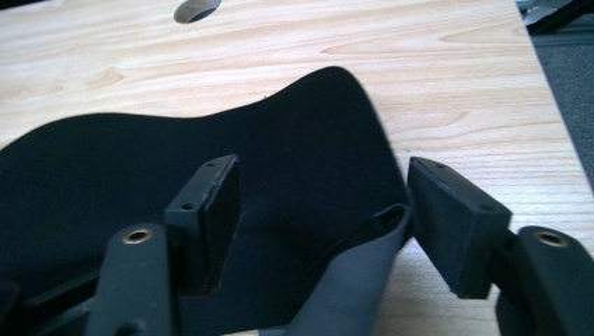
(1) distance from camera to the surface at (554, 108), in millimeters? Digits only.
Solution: 149
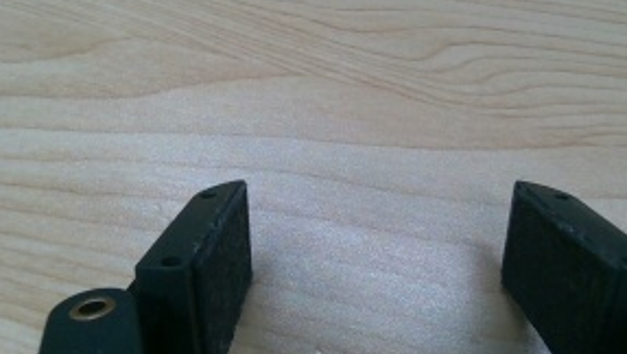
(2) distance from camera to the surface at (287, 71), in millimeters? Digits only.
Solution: 141
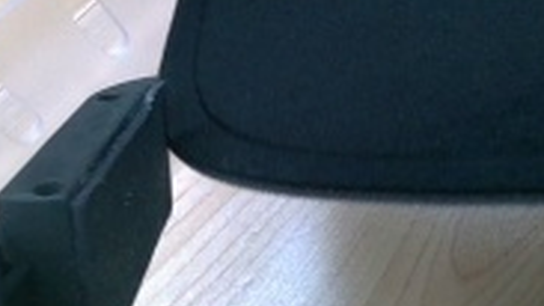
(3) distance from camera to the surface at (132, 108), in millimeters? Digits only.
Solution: 109
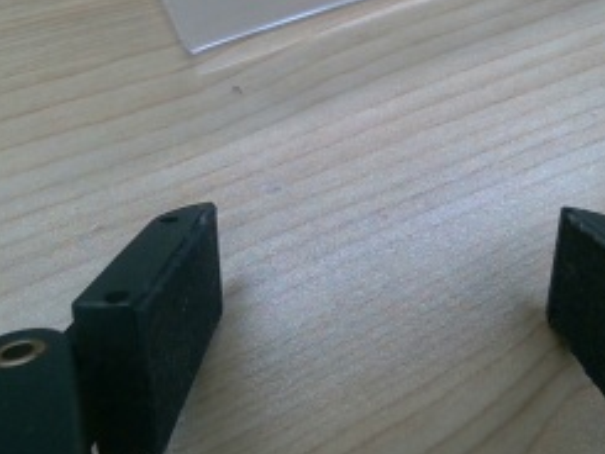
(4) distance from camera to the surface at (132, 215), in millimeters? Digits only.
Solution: 153
